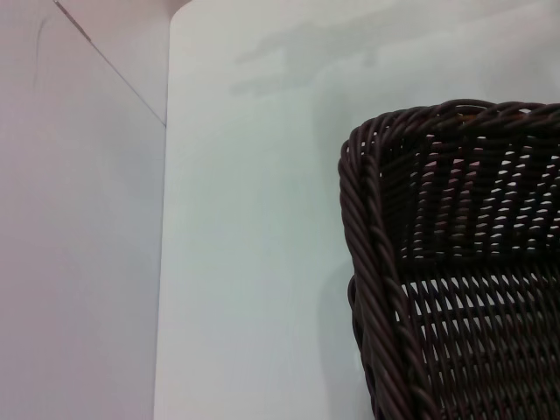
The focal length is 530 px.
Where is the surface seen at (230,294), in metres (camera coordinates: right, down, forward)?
(-0.039, 0.074, 0.478)

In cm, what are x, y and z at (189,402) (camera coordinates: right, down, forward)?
(-7.0, 15.7, 44.1)

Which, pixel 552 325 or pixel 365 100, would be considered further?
pixel 365 100

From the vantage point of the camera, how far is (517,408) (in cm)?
33.6

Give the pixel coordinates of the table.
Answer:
(253, 219)

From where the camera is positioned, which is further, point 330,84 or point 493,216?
point 330,84

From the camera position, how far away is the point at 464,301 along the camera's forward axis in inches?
14.82

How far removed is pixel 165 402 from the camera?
1.475 feet

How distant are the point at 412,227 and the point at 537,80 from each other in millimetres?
194

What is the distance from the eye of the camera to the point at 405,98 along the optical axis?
0.491m

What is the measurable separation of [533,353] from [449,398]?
0.210 ft

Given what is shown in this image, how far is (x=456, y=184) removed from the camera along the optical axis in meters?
0.335

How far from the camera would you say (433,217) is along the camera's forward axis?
360 mm

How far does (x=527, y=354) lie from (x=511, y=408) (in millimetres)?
37

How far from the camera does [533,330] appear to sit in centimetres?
35.9

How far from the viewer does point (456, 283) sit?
39.1 centimetres

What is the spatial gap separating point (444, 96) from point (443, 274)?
17.3cm
